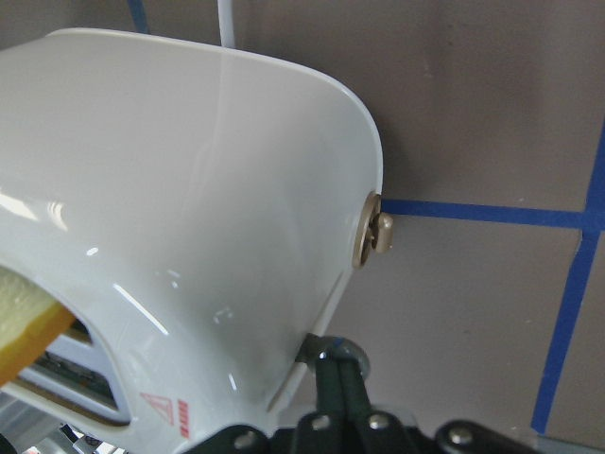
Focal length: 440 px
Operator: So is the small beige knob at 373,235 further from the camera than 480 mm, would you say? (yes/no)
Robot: no
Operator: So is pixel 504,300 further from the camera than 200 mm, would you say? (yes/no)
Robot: yes
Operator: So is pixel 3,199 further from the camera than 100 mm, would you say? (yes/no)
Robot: yes
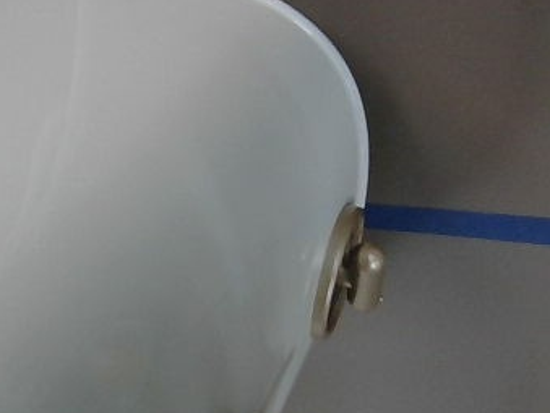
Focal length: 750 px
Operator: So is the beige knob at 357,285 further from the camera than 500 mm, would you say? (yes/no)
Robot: no
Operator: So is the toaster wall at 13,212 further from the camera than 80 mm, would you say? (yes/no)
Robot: yes
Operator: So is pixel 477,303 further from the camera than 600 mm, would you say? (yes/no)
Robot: no
